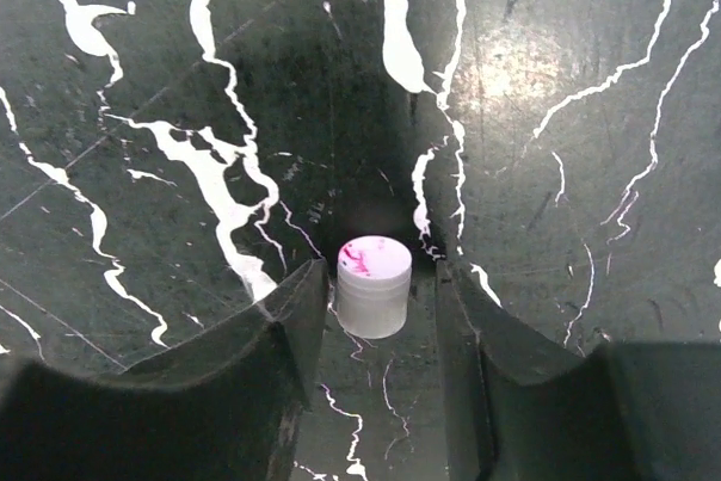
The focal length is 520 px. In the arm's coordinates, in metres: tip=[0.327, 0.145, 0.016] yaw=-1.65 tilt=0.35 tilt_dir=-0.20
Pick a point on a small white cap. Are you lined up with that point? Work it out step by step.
Small white cap: pixel (374, 287)
Spot straight below the gripper: (378, 271)
Gap right in the picture ≈ -0.001 m
Gap up in the picture ≈ 0.001 m
Picture right, in the arm's axes = (cos(yaw), sin(yaw)) = (cos(-1.65), sin(-1.65)) = (-0.079, -0.997)
Picture up, in the arm's axes = (-sin(yaw), cos(yaw)) = (0.997, -0.079)
Move = gap right * picture right + gap up * picture up = -0.001 * (-0.079, -0.997) + 0.001 * (0.997, -0.079) = (0.001, 0.001) m
Goal = tip + move = (0.327, 0.145) + (0.001, 0.001) = (0.328, 0.146) m
Length of the move = sqrt(0.001^2 + 0.001^2) = 0.001 m
Lined up (within 0.02 m)? 0.001 < 0.02, so yes
